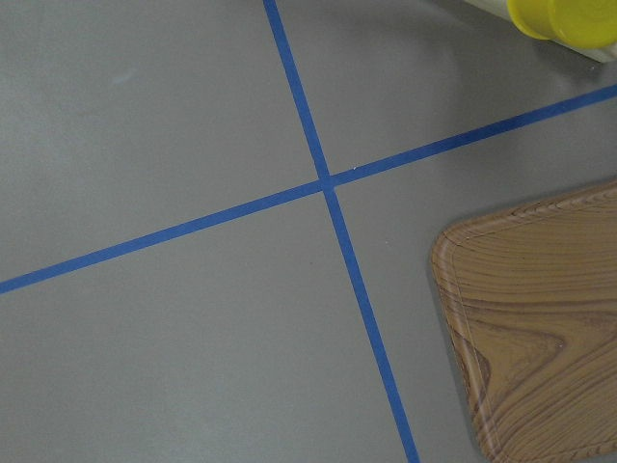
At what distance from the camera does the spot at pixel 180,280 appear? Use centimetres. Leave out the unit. 39.3
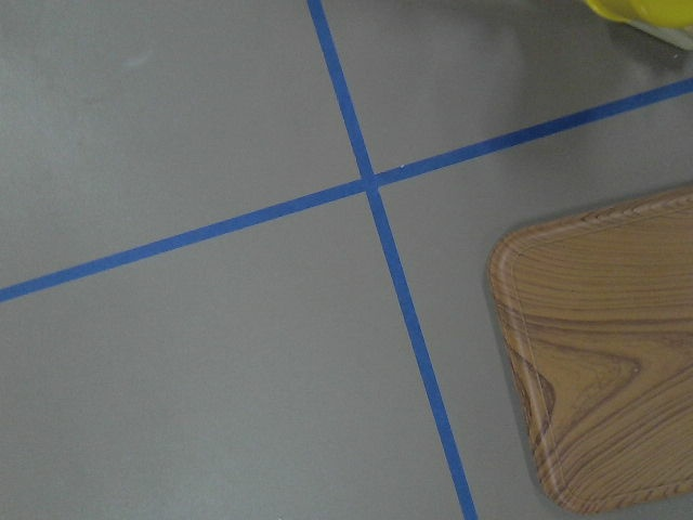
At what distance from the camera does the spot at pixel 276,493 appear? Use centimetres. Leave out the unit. 38.4
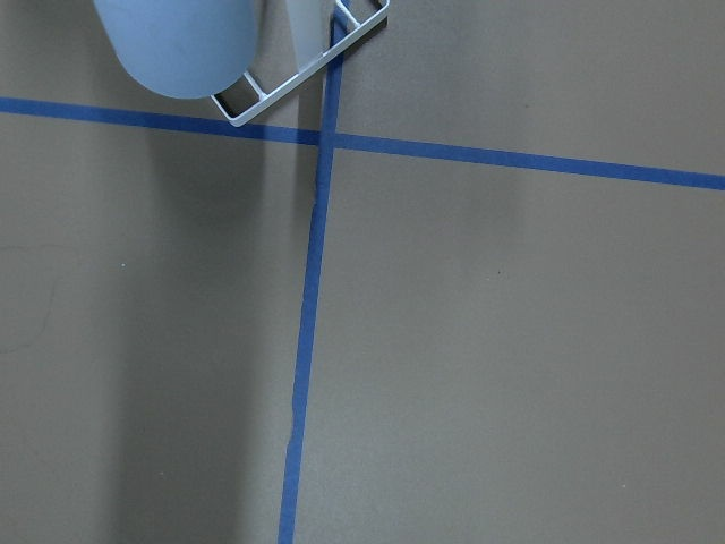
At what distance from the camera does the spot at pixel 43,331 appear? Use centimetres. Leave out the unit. 34.6
